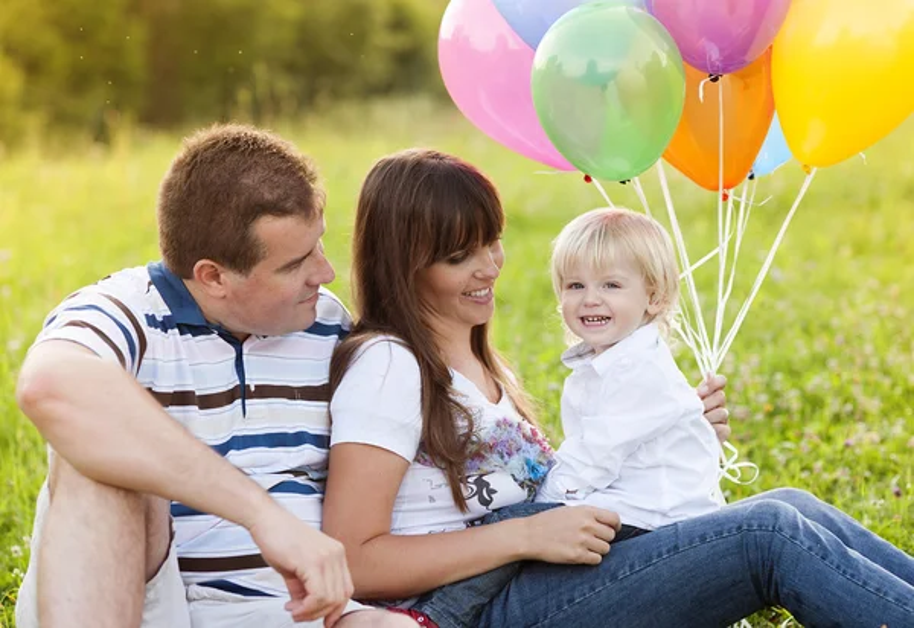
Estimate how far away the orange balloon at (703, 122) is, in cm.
312.1
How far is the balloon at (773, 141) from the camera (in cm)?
349.6
